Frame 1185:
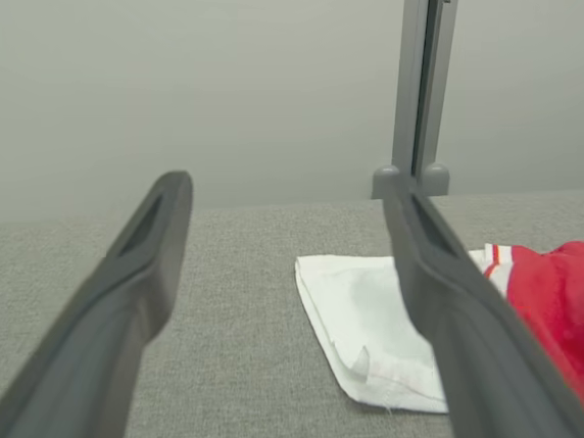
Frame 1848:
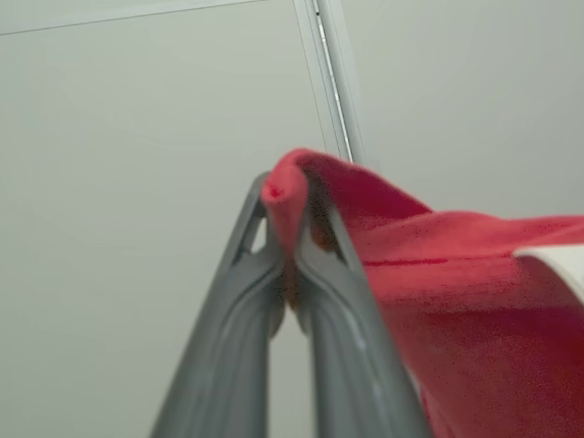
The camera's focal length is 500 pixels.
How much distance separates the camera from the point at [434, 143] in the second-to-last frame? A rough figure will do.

The depth is 27 inches.

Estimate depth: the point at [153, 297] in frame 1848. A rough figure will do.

Around 22 inches.

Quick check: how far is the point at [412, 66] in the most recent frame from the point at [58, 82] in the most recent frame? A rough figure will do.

It comes to 17 inches.

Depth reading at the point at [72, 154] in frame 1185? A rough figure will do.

Depth: 27 inches.

